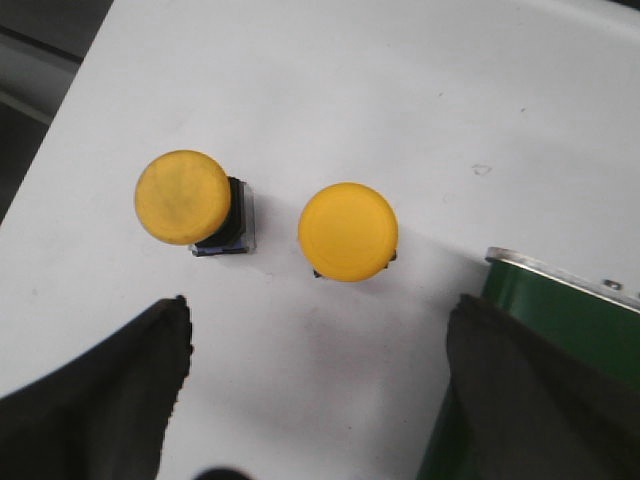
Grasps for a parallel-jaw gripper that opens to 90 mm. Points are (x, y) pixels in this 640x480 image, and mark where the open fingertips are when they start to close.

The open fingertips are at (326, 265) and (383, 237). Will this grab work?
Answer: No

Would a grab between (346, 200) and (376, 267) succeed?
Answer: No

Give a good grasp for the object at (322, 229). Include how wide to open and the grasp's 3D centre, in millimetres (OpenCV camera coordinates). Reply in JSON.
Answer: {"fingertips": [[279, 240], [418, 238]], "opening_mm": 61, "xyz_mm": [12, 9, 215]}

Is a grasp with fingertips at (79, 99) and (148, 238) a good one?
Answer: No

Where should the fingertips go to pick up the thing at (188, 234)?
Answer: [[166, 267], [239, 152]]

